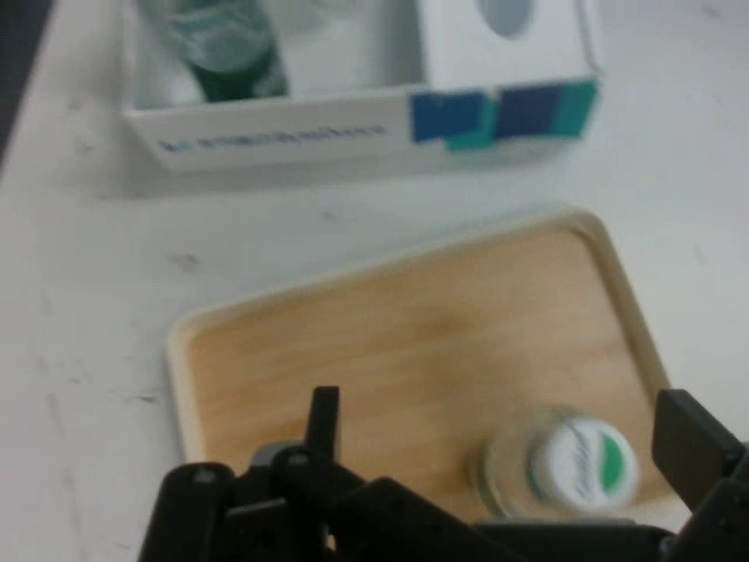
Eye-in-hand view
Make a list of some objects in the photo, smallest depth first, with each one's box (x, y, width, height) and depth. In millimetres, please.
green glass bottle: [166, 0, 122, 102], 411 mm
wooden tray: [169, 212, 499, 309], 465 mm
white cardboard box: [124, 0, 479, 172], 522 mm

